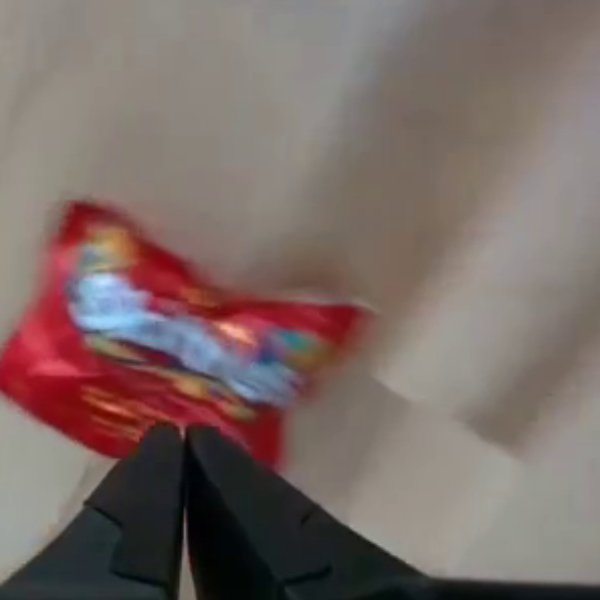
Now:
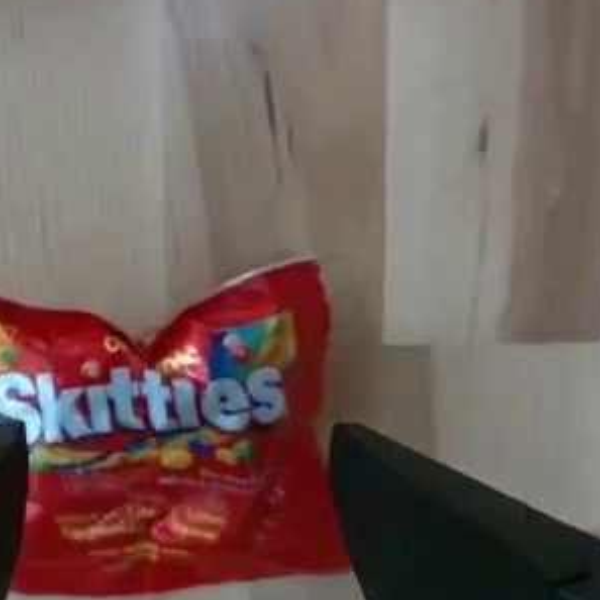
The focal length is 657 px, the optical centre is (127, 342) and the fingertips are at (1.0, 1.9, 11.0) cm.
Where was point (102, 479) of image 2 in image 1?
[129, 375]
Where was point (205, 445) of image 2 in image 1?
[215, 392]
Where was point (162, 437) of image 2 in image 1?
[188, 372]
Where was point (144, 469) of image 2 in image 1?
[162, 384]
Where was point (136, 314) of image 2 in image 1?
[219, 268]
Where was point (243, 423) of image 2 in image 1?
[251, 391]
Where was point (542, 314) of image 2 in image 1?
[492, 419]
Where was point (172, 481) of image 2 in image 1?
[179, 402]
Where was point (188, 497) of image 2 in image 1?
[186, 418]
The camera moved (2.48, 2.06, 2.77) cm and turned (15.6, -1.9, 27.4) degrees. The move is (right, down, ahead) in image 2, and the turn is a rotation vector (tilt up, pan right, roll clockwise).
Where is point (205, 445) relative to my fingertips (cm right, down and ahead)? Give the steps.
Same point in image 1: (215, 392)
Lens distortion: small
Without the rotation = (215, 392) rotated by (-15.6, 1.9, -27.4) degrees = (299, 518)
Parallax in x = 299 − 205 = 94 px
Pixels from centre = 299 − 127 = 172 px
Depth = (focal length × move right − pixels from centre × move ahead) ÷ parallax = (657 × 2.48 − 172 × 2.77) ÷ 94 = (1629.36 − 476.44) ÷ 94 = 1152.92 ÷ 94 = 12.3 cm
Right of the camera = (x − centre x) × depth ÷ focal length = (205 − 127) × 12.3 ÷ 657 = 1.5 cm
Down from the camera = (y − centre y) × depth ÷ focal length = (445 − 342) × 12.3 ÷ 657 = 1.9 cm
Offset = (right, down, depth) − fingertips = (1.5, 1.9, 12.3) − (1.0, 1.9, 11.0) = (0.5, 0.0, 1.3) cm
If I closed now, would that point be between the fingertips? maybe
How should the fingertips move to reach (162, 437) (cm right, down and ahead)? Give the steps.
Same point in image 1: (188, 372)
Lens distortion: small
Without the rotation = (188, 372) rotated by (-15.6, 1.9, -27.4) degrees = (263, 512)
Parallax in x = 263 − 162 = 101 px
Pixels from centre = 263 − 127 = 136 px
Depth = (focal length × move right − pixels from centre × move ahead) ÷ parallax = (657 × 2.48 − 136 × 2.77) ÷ 101 = (1629.36 − 376.72) ÷ 101 = 1252.64 ÷ 101 = 12.4 cm
Right of the camera = (x − centre x) × depth ÷ focal length = (162 − 127) × 12.4 ÷ 657 = 0.7 cm
Down from the camera = (y − centre y) × depth ÷ focal length = (437 − 342) × 12.4 ÷ 657 = 1.8 cm
Offset = (right, down, depth) − fingertips = (0.7, 1.8, 12.4) − (1.0, 1.9, 11.0) = (-0.3, -0.1, 1.4) cm
If I closed now, would that point be between the fingertips? maybe
